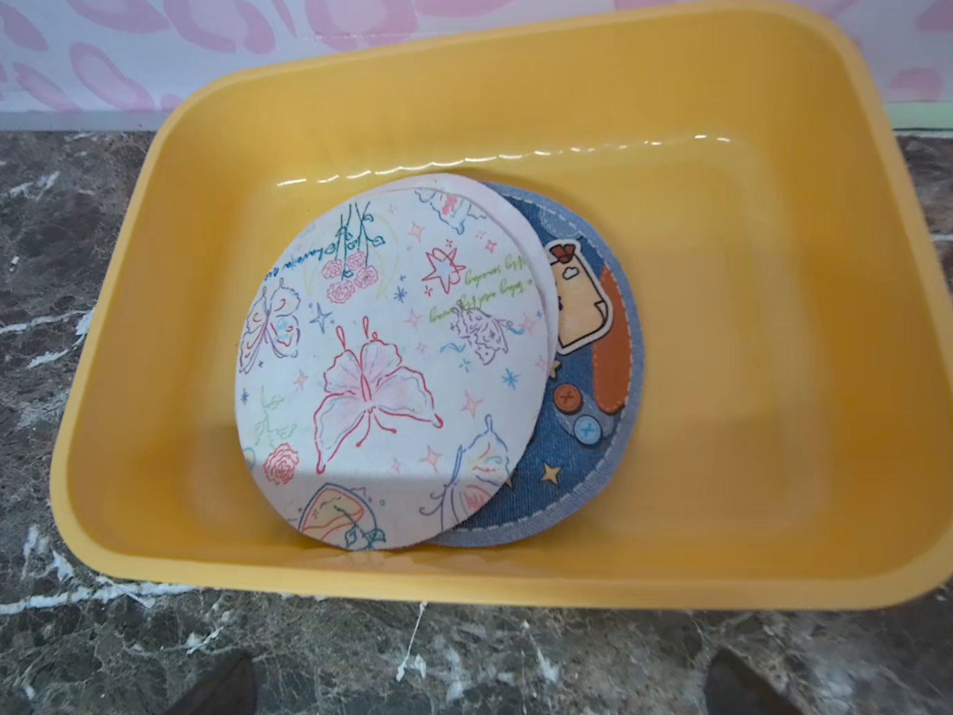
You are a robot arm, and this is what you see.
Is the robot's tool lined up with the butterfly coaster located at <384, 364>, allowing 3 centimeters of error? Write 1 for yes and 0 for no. 0
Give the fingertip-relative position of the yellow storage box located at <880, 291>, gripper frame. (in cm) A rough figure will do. Right: 16 centimeters, up: 3 centimeters, forward: 12 centimeters.
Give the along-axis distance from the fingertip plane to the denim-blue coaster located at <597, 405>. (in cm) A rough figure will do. Approx. 13 centimeters.
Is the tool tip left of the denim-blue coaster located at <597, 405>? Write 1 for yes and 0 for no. 1
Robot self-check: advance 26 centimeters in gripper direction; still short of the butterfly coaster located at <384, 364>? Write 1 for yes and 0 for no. 0
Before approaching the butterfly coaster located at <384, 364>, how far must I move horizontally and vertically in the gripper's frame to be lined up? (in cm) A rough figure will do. Left: 5 centimeters, down: 2 centimeters.
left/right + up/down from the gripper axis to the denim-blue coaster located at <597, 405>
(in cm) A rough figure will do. Right: 5 centimeters, down: 3 centimeters.
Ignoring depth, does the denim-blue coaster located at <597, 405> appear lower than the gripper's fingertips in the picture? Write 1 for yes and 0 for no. 0.
